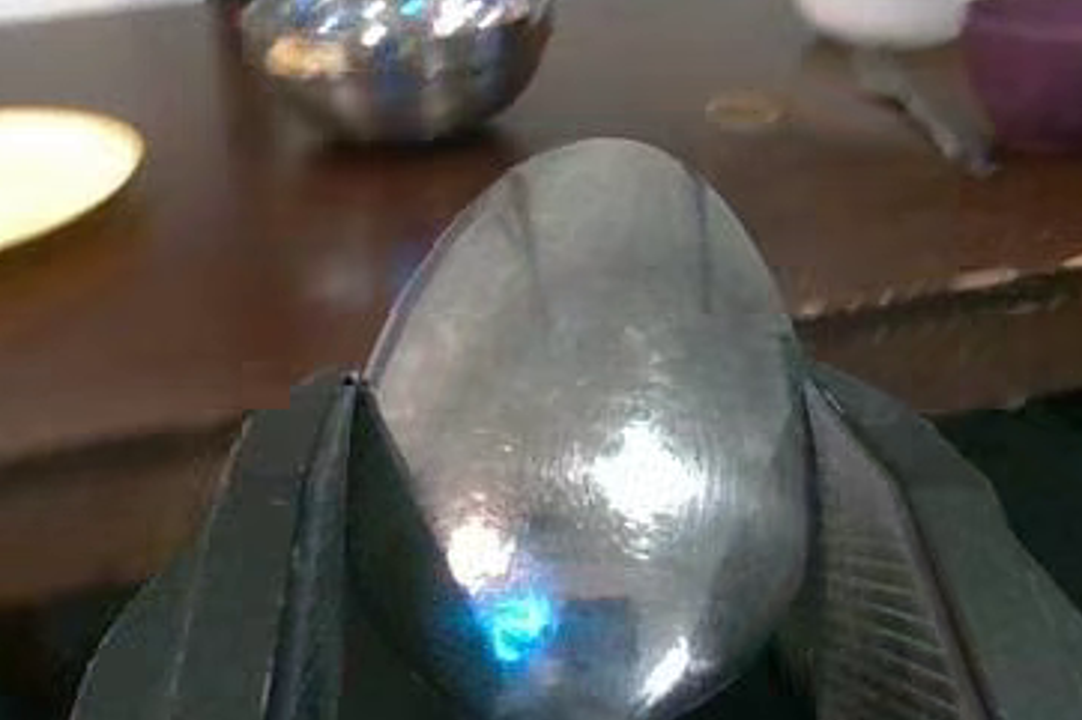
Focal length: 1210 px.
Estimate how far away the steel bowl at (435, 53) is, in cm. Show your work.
Real size ≈ 14.7 cm
Opposite edges: (253, 60), (543, 49)
Size in pixels = √((543 - 253)² + (60 - 49)²) = 290 px
Distance from the camera = focal length · real size / size in pixels = 1210 · 14.7 / 290 = 61.3 cm
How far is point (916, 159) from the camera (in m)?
0.55
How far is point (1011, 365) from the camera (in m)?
0.47
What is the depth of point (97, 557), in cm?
43.8
